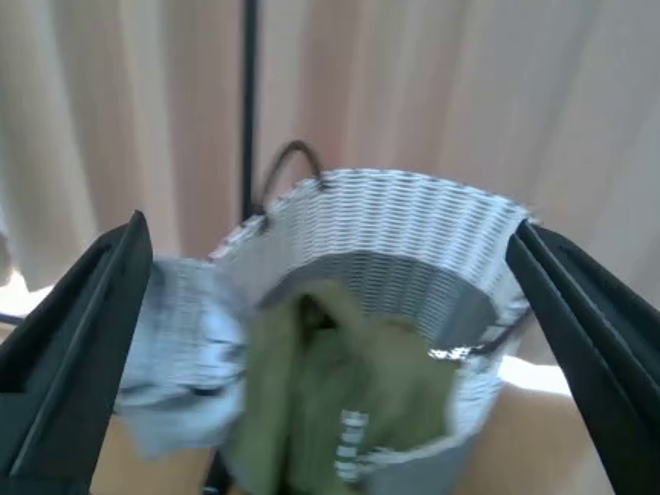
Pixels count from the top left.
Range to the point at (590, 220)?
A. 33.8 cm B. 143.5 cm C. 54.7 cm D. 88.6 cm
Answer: D
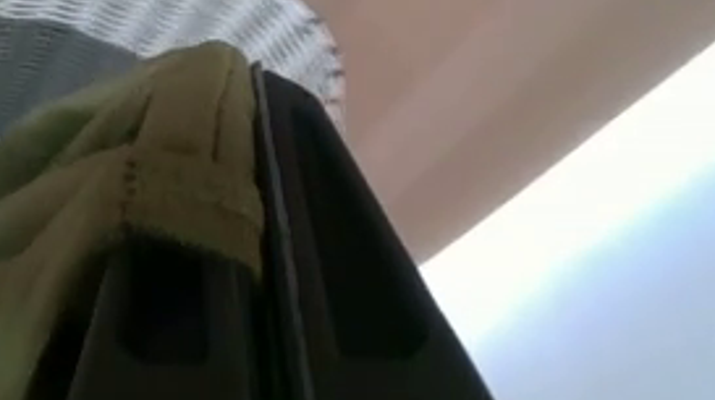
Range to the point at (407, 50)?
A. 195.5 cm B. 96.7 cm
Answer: B
